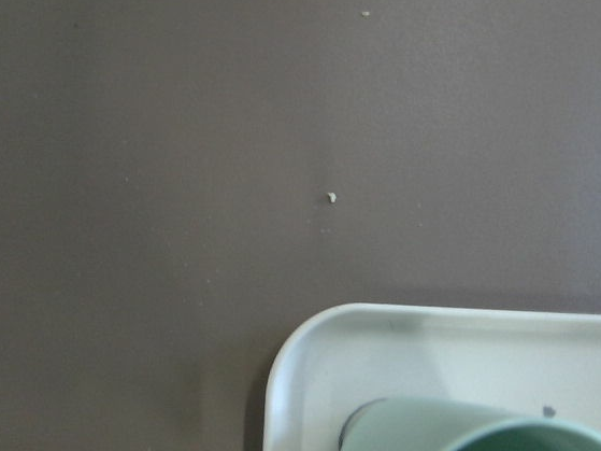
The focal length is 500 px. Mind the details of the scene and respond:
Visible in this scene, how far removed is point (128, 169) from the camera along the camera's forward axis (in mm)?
195

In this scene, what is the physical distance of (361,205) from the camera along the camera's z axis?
206 mm

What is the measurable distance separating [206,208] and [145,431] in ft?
0.285

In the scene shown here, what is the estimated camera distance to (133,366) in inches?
7.33

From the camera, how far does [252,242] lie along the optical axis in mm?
198

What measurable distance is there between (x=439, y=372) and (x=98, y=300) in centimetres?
13.6

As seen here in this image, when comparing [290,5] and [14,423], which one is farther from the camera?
[290,5]

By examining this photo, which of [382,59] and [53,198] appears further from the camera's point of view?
[382,59]

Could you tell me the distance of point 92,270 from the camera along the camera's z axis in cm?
18.8

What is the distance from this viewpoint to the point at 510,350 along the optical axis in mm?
205

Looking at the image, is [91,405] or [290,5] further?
[290,5]

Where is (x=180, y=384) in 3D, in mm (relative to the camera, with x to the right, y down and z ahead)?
(-46, 60, 188)

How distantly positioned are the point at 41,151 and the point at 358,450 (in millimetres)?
166

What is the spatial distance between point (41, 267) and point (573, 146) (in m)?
0.226

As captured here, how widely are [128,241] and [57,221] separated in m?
0.028

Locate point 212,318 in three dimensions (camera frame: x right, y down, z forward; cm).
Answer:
(-3.4, 3.6, 19.2)

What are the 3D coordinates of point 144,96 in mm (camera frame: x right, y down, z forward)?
(-63, -52, 199)

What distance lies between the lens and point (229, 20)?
20.8 centimetres

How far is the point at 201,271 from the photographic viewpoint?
0.194 meters

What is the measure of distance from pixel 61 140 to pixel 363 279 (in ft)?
0.430

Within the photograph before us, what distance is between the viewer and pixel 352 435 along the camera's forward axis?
0.626 ft
